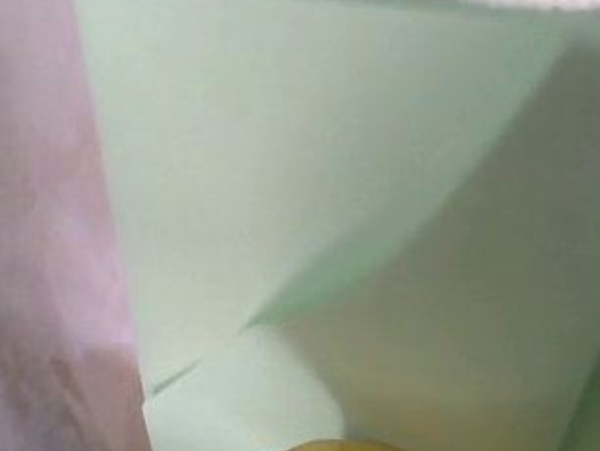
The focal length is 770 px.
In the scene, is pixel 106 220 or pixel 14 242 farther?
pixel 14 242

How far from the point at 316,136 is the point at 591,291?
3.2cm

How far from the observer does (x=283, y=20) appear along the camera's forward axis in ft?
0.26

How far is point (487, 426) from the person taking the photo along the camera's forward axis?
7.7cm

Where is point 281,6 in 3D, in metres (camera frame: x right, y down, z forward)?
(-0.002, -0.023, 0.079)

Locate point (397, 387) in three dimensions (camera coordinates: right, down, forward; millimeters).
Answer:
(11, 18, 85)

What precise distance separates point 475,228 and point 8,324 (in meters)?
0.13

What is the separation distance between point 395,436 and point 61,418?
0.10 m

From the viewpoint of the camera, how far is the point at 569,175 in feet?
0.20

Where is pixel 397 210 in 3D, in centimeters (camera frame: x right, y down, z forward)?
(1.0, -0.2, 7.7)

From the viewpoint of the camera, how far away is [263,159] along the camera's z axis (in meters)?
0.09

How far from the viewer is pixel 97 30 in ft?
0.34

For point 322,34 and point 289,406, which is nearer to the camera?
point 322,34

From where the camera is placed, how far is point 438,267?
0.07m

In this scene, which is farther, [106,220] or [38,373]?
[38,373]

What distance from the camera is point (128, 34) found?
0.327 ft

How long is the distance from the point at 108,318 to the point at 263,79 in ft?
0.21

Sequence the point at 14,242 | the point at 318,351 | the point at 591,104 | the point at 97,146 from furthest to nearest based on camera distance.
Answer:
1. the point at 14,242
2. the point at 97,146
3. the point at 318,351
4. the point at 591,104

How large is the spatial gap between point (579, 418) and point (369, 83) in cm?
3.7

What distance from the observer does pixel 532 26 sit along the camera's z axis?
0.06 meters

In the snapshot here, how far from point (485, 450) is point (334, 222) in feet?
0.09

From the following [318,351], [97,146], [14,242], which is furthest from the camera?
[14,242]

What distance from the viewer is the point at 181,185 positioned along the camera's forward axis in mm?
102
